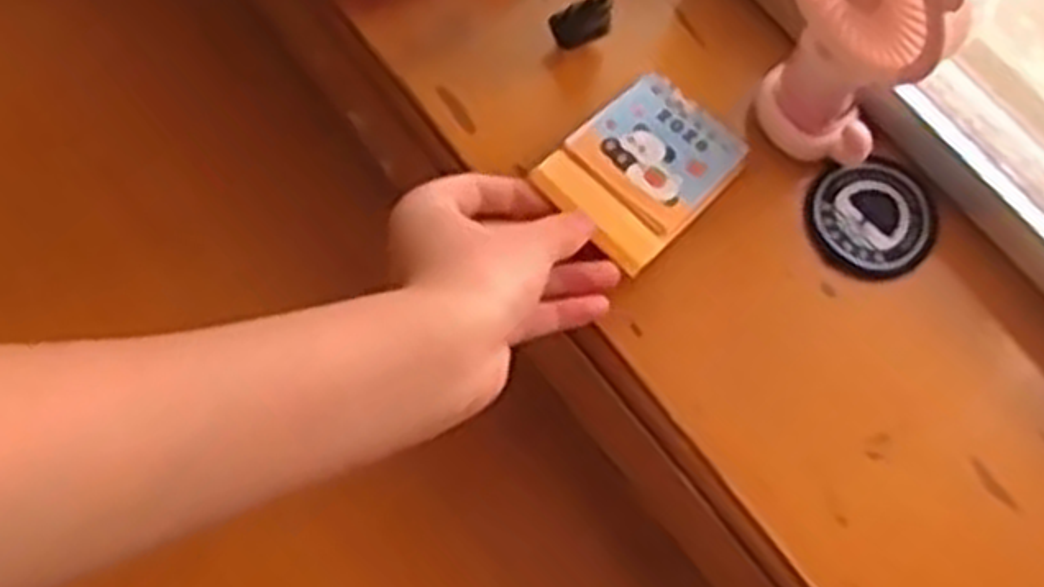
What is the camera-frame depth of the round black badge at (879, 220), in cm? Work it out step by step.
Opposite edges: (803, 220), (939, 220)
Physical span across the view ≈ 6.2 cm
Apparent span = 939 - 803 = 136 px
Focal length ≈ 1260 px
Distance from the camera = focal length × physical span / apparent span = 1260 × 6.2 / 136 = 57.4 cm
